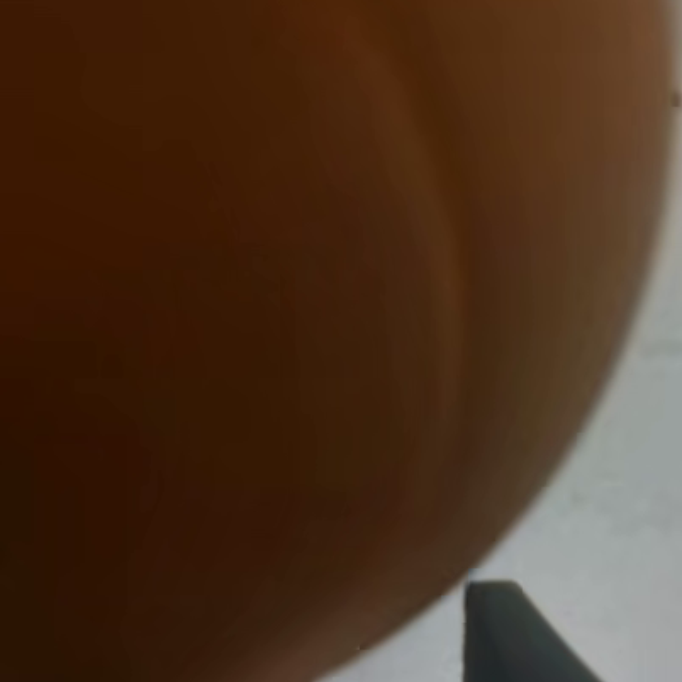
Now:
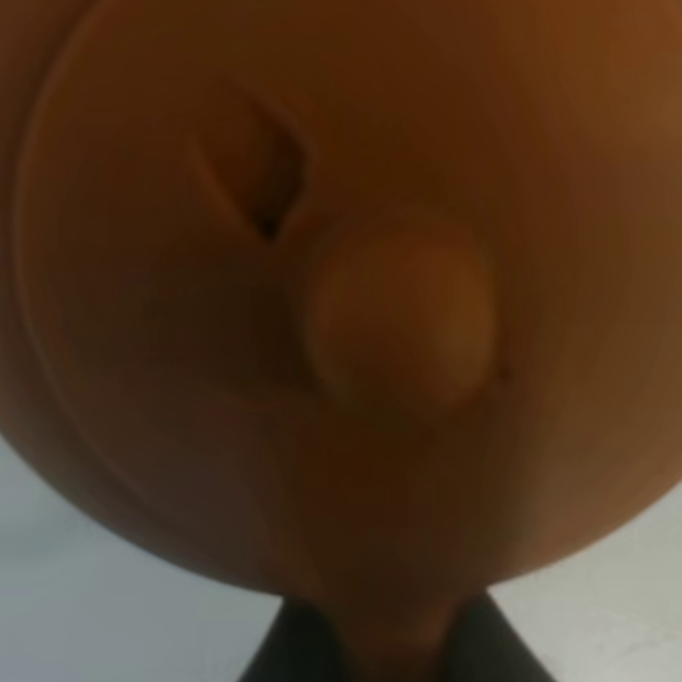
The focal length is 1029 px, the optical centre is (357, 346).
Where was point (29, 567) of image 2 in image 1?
out of view
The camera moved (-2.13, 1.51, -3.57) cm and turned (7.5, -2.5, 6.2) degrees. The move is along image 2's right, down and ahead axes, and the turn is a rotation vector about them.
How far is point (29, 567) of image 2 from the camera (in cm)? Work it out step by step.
Match in image 1: out of view, so can't triangulate
Estimated depth ≈ 18.2 cm
